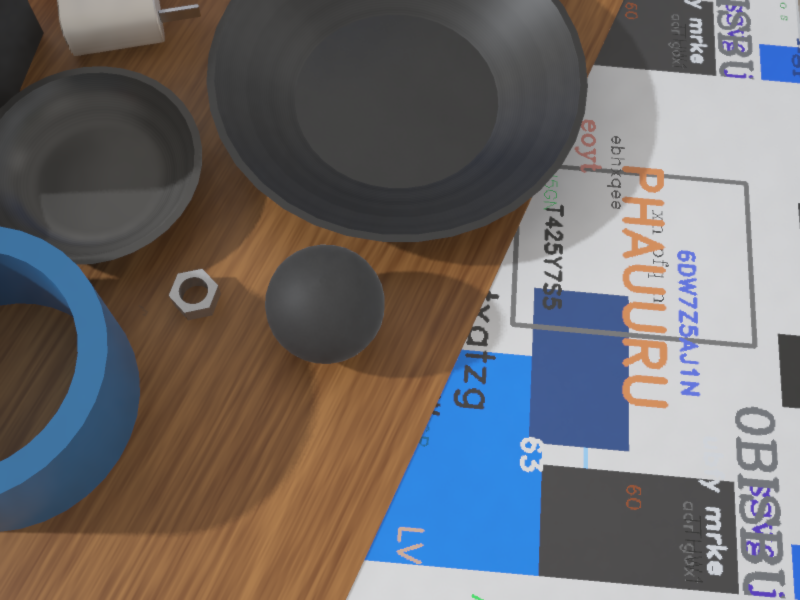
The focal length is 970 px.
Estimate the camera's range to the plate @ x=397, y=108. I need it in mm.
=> 401 mm
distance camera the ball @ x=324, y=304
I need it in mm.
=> 328 mm
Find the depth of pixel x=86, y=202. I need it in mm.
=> 380 mm
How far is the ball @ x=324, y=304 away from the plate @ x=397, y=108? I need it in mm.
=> 111 mm
